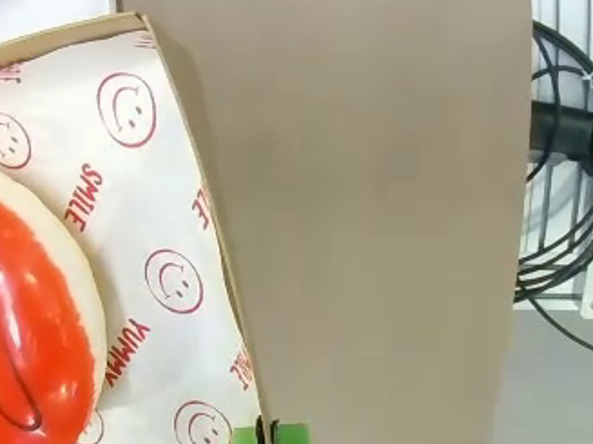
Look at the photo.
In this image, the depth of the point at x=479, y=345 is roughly 468 mm.
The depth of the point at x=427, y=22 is 394 mm.
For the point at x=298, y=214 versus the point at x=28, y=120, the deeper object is the point at x=298, y=214.
